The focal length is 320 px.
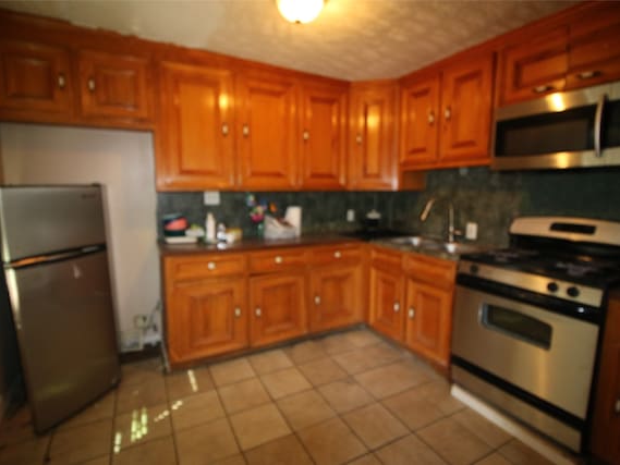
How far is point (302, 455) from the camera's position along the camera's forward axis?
5.08 ft

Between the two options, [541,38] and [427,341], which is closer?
[541,38]

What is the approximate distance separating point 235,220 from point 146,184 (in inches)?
29.1

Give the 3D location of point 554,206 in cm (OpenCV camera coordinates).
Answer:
(155, -17, 199)

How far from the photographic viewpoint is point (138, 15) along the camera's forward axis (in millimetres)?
1802

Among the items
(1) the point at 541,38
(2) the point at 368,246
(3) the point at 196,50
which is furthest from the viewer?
(2) the point at 368,246

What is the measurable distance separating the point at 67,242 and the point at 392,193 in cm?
272

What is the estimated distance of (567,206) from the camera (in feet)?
6.33

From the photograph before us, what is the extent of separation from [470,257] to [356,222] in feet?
5.03

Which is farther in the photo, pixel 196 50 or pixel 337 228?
pixel 337 228

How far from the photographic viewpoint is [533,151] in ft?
5.93

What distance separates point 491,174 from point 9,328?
3366mm

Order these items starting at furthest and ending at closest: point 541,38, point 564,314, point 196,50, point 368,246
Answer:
1. point 368,246
2. point 196,50
3. point 541,38
4. point 564,314

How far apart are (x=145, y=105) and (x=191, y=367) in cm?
185

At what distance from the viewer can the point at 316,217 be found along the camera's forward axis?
3.15m

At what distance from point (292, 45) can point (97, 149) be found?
1.56 metres

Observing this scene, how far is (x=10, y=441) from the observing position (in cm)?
163

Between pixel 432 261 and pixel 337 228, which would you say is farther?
pixel 337 228

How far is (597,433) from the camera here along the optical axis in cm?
140

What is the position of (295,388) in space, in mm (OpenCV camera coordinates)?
(-92, 1023, 2077)

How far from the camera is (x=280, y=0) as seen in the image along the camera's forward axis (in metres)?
1.54

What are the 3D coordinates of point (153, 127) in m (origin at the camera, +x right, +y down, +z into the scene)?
(-1.07, -0.72, 2.18)

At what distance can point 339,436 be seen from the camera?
1672 mm
